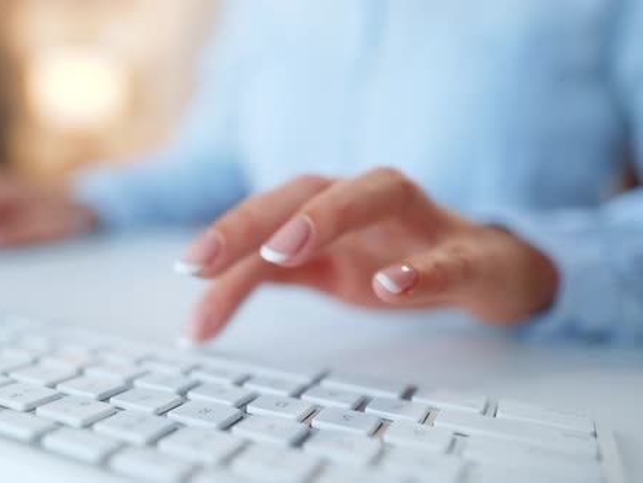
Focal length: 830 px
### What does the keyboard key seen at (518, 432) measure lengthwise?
3.8 cm, roughly.

